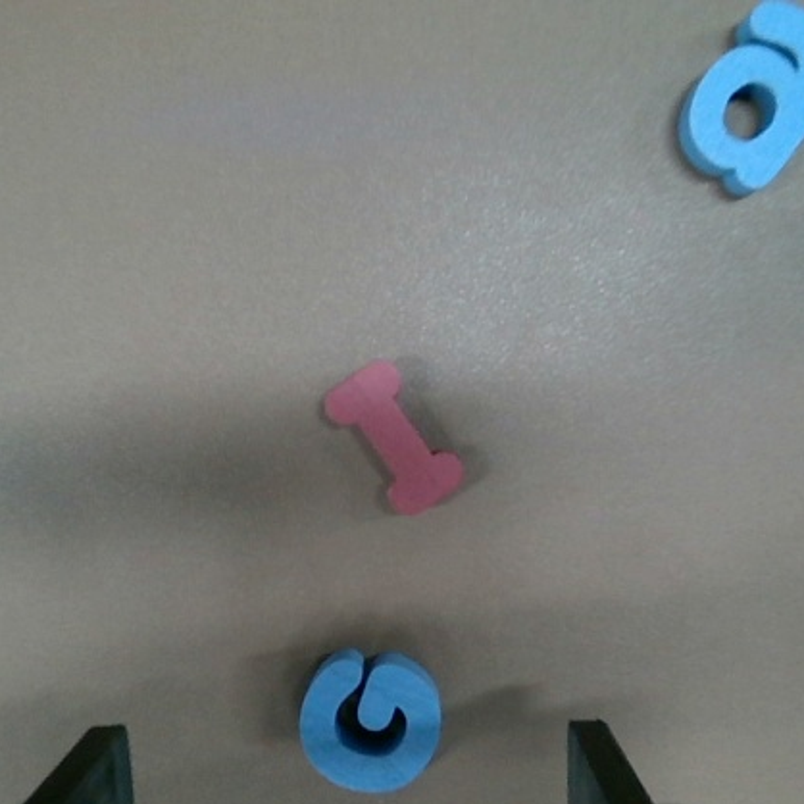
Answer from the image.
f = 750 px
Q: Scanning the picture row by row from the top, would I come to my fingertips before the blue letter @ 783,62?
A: no
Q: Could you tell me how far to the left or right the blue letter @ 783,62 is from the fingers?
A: 0.086 metres right
